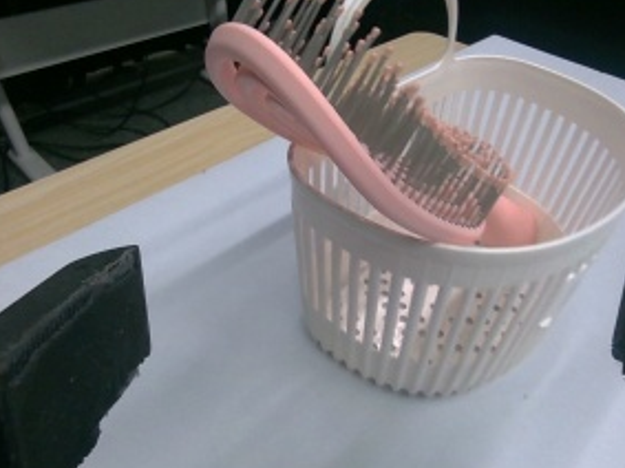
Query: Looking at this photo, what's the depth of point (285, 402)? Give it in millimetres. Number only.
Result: 214
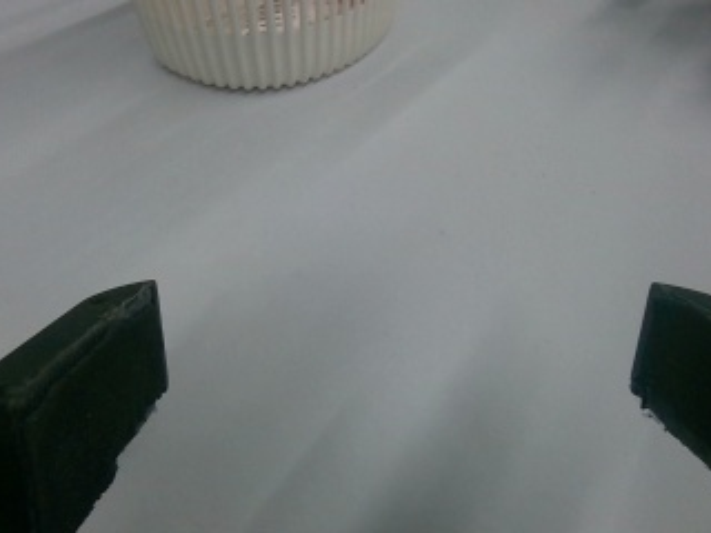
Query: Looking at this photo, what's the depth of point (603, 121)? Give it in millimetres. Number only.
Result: 240
